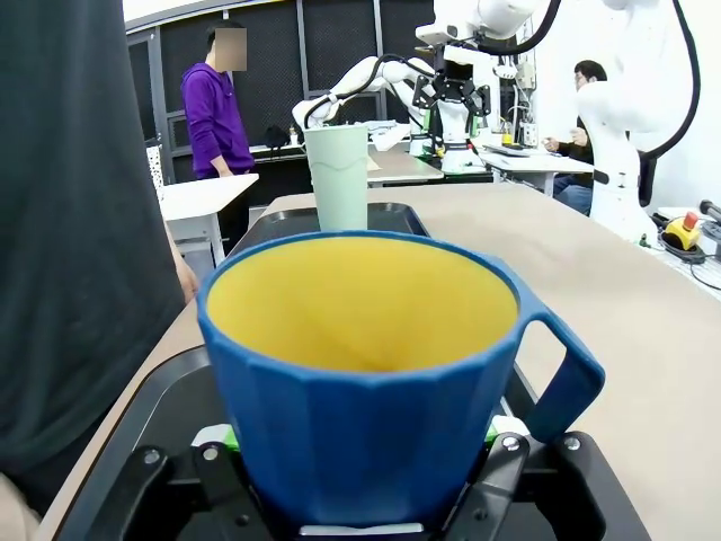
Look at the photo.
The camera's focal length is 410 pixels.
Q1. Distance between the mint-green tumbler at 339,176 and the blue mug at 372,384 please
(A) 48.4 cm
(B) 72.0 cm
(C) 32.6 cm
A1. (A)

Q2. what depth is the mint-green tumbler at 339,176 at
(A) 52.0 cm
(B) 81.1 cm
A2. (A)

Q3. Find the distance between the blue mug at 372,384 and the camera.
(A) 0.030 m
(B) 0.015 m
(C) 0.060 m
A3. (C)

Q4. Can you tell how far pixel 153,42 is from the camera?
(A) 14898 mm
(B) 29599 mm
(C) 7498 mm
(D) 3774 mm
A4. (D)

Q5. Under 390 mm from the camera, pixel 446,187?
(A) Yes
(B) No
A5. (B)

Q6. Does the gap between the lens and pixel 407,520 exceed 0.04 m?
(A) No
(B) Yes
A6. (B)

